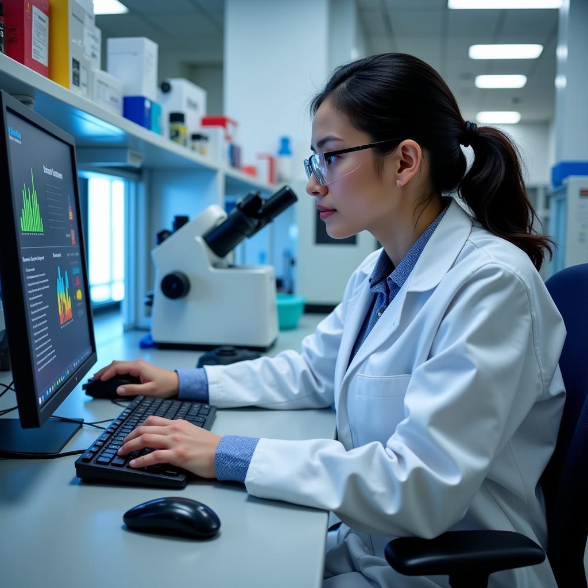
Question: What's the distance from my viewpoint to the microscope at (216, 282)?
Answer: About 1.94 m.

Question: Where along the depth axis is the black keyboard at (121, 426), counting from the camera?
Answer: About 1.25 m.

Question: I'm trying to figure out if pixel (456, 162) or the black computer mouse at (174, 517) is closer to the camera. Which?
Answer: The black computer mouse at (174, 517).

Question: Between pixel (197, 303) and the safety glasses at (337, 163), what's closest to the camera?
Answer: The safety glasses at (337, 163).

